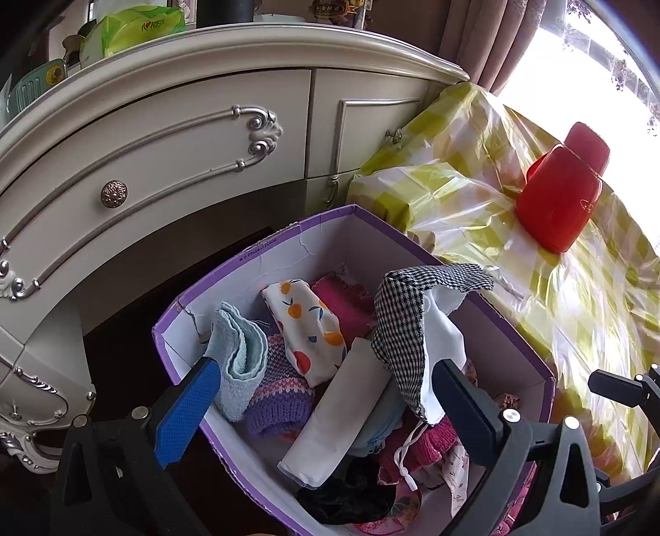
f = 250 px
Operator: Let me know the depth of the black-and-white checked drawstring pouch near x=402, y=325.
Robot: 16.1 cm
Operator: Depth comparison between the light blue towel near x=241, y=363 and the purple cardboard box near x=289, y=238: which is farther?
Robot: The purple cardboard box
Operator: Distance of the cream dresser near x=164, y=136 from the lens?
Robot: 17.1 cm
